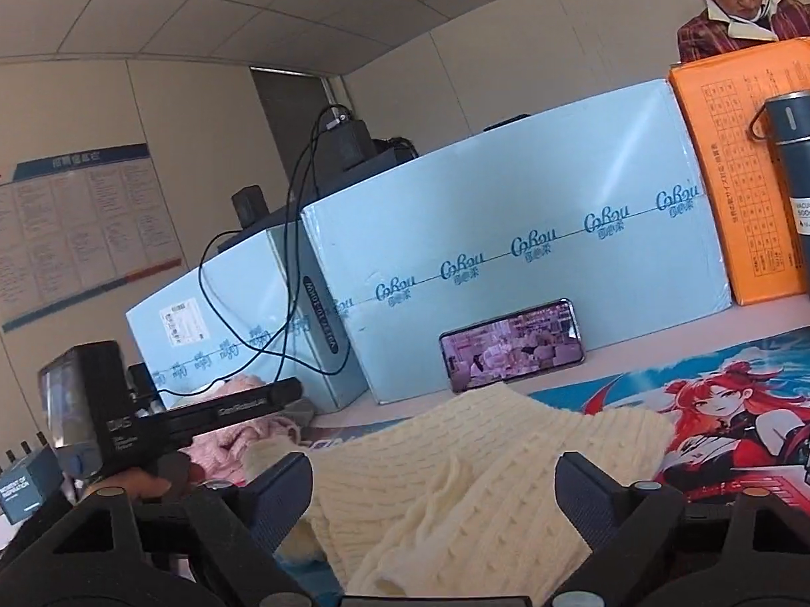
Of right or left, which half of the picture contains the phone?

right

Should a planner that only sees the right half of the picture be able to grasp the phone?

yes

